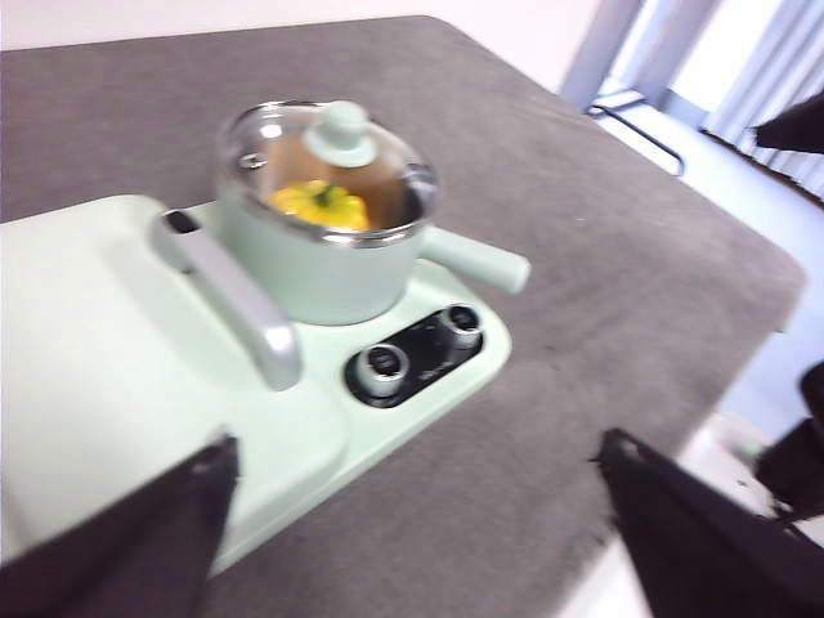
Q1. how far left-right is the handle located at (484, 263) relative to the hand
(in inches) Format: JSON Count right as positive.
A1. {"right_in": 1.9}

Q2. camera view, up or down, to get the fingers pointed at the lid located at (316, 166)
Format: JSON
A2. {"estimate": "up"}

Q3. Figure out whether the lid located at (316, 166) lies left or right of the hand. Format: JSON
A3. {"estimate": "left"}

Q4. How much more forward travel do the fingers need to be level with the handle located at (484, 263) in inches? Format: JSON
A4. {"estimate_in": 12.9}

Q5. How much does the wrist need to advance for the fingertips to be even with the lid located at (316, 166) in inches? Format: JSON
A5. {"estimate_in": 13.3}

